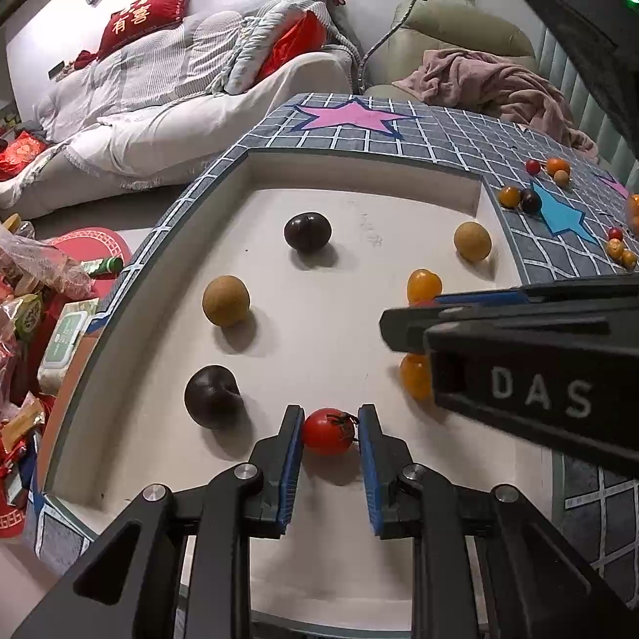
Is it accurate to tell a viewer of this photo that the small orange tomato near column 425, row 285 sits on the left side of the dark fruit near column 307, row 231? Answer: no
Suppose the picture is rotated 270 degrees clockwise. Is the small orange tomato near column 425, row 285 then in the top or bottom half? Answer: top
